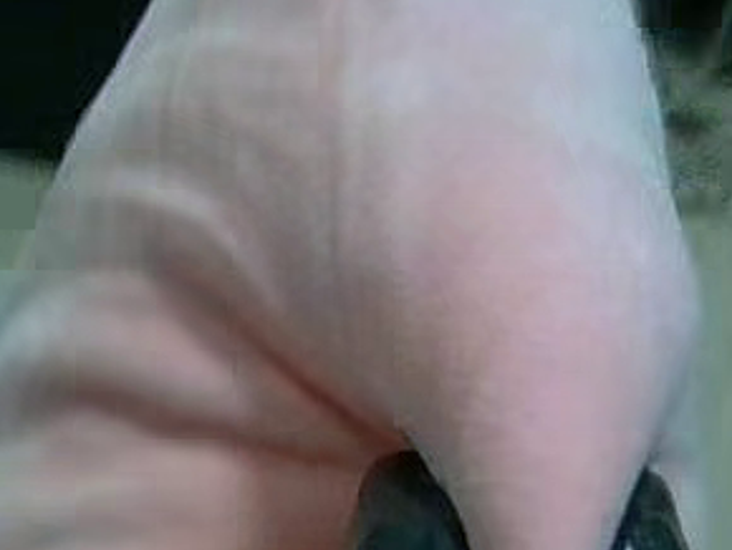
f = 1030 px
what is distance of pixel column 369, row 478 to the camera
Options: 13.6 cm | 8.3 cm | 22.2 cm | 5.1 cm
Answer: 8.3 cm
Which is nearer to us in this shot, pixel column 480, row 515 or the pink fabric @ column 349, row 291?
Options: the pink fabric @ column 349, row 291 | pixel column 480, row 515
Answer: pixel column 480, row 515
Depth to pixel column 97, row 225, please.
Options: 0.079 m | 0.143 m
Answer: 0.143 m
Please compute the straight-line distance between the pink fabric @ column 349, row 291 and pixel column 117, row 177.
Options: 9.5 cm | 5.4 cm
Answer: 5.4 cm
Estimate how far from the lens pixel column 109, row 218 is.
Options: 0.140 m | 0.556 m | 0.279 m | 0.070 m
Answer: 0.140 m
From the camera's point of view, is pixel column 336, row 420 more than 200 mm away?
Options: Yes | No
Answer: No
